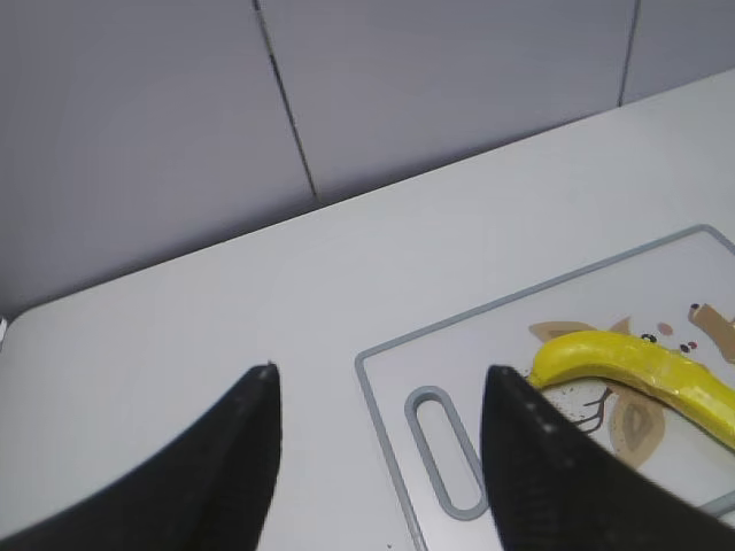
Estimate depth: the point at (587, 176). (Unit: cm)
63.2 centimeters
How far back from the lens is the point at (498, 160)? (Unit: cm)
67.9 centimeters
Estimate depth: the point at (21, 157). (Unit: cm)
54.8 centimeters
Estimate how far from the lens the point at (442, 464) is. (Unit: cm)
44.4 centimeters
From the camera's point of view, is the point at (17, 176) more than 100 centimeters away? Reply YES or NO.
NO
